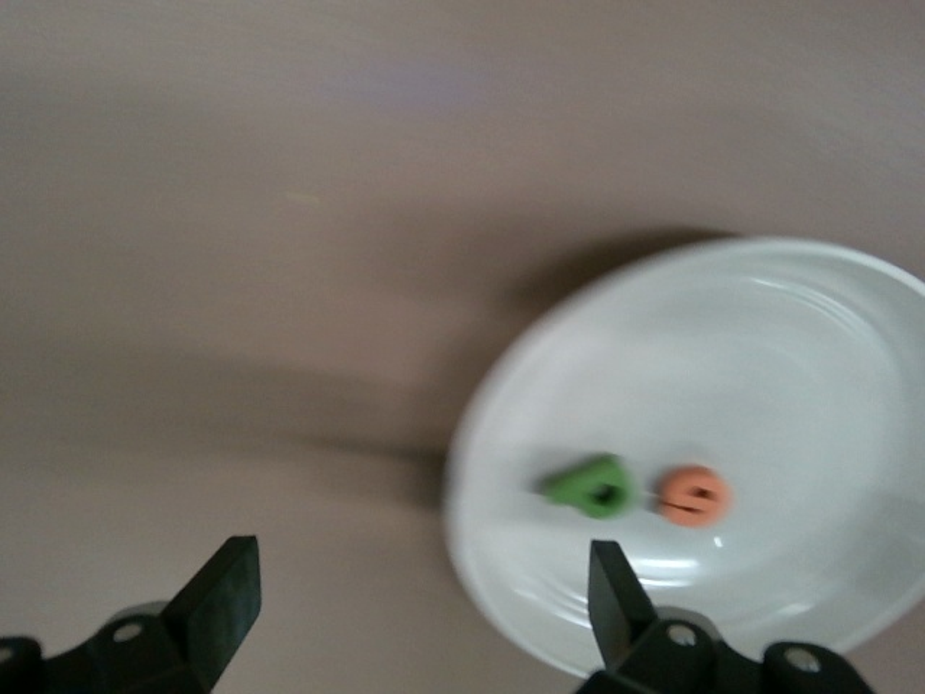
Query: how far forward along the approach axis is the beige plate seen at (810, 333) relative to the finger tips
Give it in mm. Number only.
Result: 38
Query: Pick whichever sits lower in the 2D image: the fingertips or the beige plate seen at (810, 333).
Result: the fingertips
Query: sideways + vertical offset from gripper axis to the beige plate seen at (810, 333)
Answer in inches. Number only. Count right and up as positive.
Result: [5.2, 2.4]
